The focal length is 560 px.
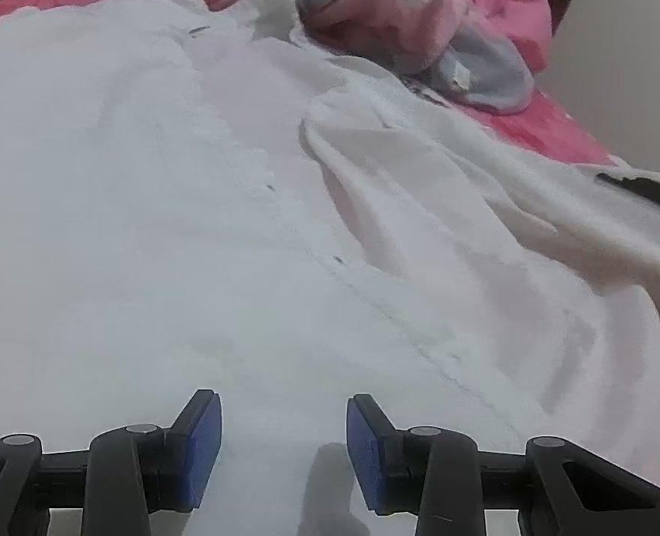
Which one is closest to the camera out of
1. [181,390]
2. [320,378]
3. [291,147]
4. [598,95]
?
[181,390]

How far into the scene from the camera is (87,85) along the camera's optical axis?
302 millimetres

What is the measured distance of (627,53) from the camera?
164.4 centimetres

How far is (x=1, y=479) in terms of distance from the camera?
7.1 cm

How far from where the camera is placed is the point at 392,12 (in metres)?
0.55

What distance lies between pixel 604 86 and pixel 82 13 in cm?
184.1

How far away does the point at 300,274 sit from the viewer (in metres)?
0.23

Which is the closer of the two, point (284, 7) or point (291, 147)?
point (291, 147)

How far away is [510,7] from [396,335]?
3.371 ft

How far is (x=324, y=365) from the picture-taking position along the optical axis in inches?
7.59

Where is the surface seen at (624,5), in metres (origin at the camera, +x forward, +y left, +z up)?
(1.649, -1.069, 0.928)

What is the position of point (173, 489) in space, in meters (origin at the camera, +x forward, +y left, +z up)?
(0.093, 0.028, -0.040)

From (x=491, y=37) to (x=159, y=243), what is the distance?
639 mm

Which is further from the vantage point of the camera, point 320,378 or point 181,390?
point 320,378

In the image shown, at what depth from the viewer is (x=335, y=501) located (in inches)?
5.68

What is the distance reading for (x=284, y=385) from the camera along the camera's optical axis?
0.590 feet

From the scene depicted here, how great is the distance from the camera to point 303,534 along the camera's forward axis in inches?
5.20

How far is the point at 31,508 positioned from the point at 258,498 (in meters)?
0.07

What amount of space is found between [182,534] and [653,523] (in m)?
0.10

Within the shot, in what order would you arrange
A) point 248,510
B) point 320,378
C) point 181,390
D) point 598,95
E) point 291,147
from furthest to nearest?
point 598,95
point 291,147
point 320,378
point 181,390
point 248,510

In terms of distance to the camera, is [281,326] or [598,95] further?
[598,95]

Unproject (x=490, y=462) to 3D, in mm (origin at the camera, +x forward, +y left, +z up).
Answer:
(96, -30, -35)

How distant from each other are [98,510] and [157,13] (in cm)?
49.1
